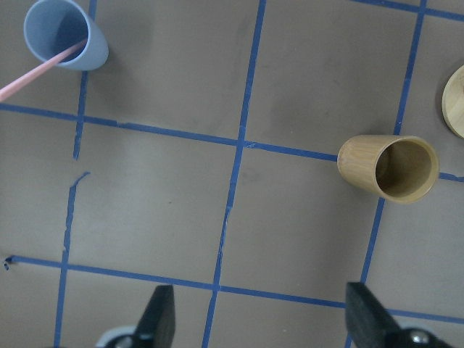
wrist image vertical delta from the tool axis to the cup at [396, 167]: up: 0.03 m
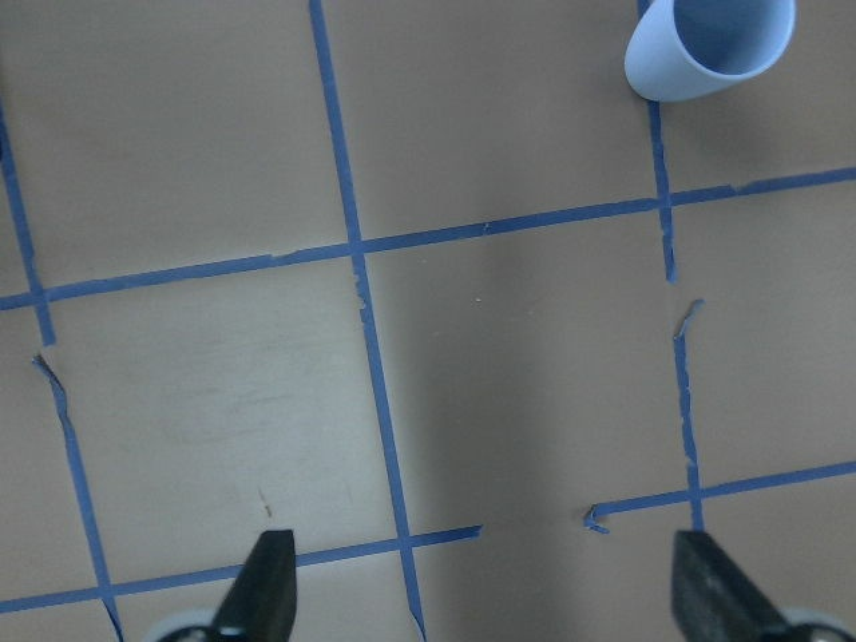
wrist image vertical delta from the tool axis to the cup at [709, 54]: up: 0.22 m
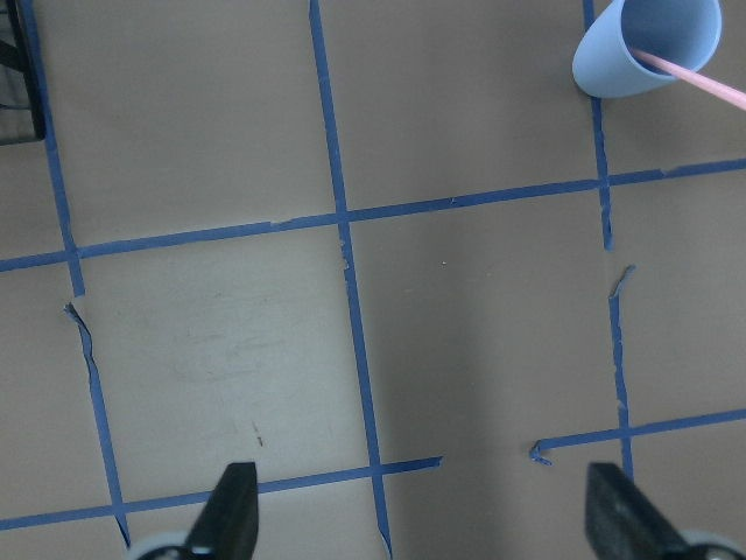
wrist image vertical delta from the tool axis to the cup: up: 0.23 m
